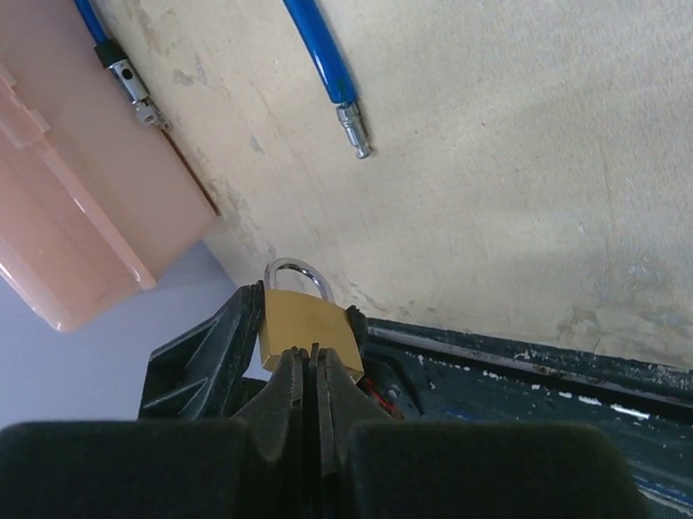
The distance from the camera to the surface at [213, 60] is 33.8 centimetres.
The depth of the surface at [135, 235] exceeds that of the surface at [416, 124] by 23.7 centimetres.
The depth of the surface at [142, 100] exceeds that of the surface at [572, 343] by 21.0 centimetres.
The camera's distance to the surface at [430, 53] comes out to 20.5 centimetres.
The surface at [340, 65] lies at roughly 24.4 centimetres from the camera.
